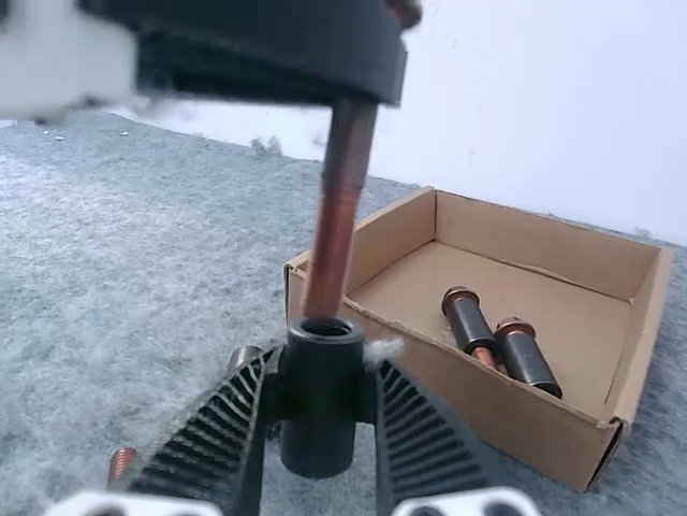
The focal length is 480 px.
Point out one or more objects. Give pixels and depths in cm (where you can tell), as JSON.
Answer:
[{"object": "upright black sleeve", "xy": [318, 404], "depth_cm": 10.7}, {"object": "loose copper bolt", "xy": [120, 463]}, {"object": "box", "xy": [503, 420], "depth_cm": 18.3}]

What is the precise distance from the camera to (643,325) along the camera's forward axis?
0.21 metres

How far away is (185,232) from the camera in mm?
348

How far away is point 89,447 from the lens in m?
0.18

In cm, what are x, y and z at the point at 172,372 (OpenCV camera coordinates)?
(-8.3, 5.2, 22.3)

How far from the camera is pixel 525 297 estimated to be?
289 millimetres

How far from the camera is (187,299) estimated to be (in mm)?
274

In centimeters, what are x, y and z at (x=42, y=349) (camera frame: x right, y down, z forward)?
(-14.9, 4.4, 23.2)

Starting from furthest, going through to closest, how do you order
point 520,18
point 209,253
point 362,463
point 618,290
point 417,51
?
point 417,51 > point 520,18 > point 209,253 > point 618,290 > point 362,463

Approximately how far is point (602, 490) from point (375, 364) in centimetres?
12.7

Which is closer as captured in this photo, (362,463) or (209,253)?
(362,463)

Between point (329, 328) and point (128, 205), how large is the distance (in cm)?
32.8

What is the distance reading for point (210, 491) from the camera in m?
0.07

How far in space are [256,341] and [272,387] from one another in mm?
141

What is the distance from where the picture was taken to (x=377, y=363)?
0.365ft

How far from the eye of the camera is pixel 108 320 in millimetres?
255

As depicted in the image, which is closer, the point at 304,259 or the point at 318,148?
the point at 304,259

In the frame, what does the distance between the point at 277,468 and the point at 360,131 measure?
0.14m
